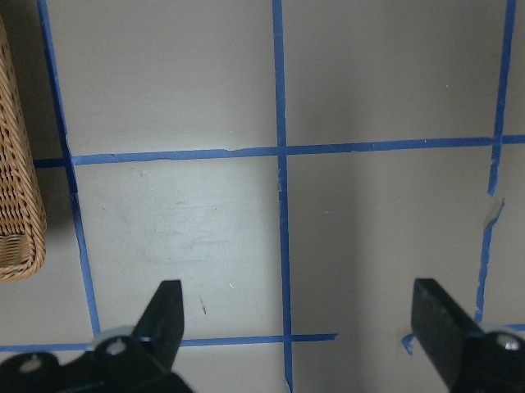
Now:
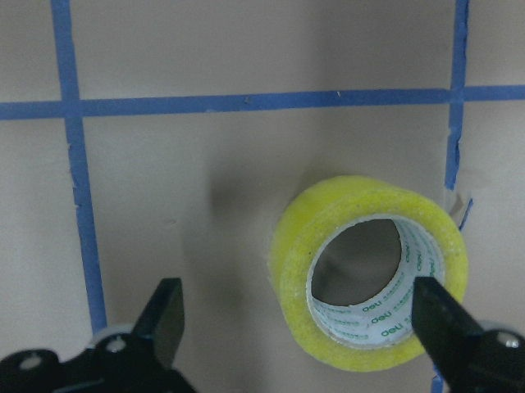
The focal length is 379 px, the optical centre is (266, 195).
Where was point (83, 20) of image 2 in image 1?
[291, 106]
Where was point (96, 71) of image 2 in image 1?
[295, 131]
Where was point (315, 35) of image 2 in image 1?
[413, 109]
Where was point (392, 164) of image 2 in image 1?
[455, 181]
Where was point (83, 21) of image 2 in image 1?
[291, 106]
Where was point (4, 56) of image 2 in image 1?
[251, 125]
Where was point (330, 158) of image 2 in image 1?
[418, 177]
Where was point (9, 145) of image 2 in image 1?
[250, 169]
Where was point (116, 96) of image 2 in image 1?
[304, 144]
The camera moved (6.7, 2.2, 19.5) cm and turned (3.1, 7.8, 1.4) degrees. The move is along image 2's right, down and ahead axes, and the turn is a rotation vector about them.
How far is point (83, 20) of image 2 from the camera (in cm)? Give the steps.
In image 1: (291, 106)
Lens distortion: small
Corrected for the turn = (291, 106) rotated by (-3.1, -7.8, -1.4) degrees = (237, 127)
Disparity in x = 237 - 83 = 154 px
Pixels from centre = 237 - 266 = -29 px
Depth = (focal length * move right - pixels from centre * move ahead) / disparity = (379 * 6.7 - (-29) * 19.5) / 154 = (2539.3 - (-565.5)) / 154 = 3104.8 / 154 = 20.2 cm
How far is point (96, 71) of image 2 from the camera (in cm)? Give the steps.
In image 1: (295, 131)
Lens distortion: small
Corrected for the turn = (295, 131) rotated by (-3.1, -7.8, -1.4) degrees = (242, 152)
Disparity in x = 242 - 96 = 146 px
Pixels from centre = 242 - 266 = -24 px
Depth = (focal length * move right - pixels from centre * move ahead) / disparity = (379 * 6.7 - (-24) * 19.5) / 146 = (2539.3 - (-468)) / 146 = 3007.3 / 146 = 20.6 cm
